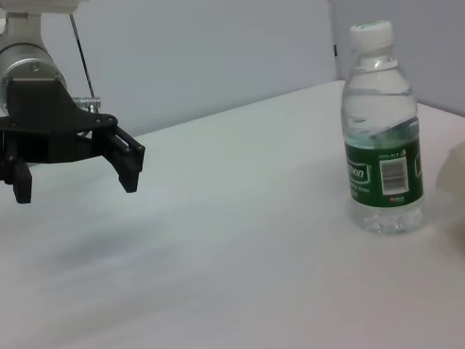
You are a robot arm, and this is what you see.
The bottle is at a depth of 46.2cm.
The overall length of the bottle works out to 17.7cm.
